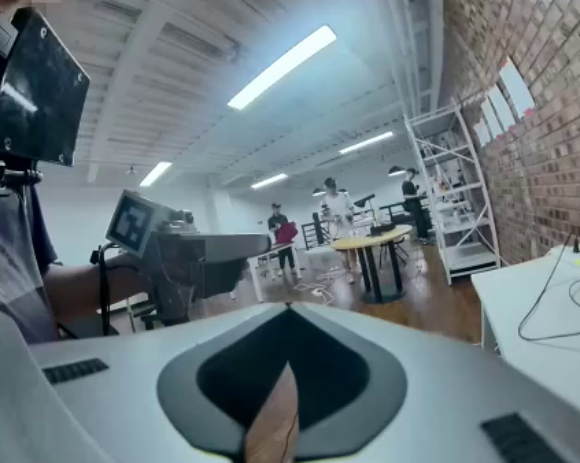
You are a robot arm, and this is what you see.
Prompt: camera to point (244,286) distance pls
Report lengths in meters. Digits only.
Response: 3.968

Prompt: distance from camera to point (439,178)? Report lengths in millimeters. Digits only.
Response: 1937

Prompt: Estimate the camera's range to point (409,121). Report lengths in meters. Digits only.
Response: 1.901

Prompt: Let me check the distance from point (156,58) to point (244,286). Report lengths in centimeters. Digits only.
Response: 378.9

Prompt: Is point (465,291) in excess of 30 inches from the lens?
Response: Yes.

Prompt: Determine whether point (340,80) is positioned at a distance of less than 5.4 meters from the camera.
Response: Yes.

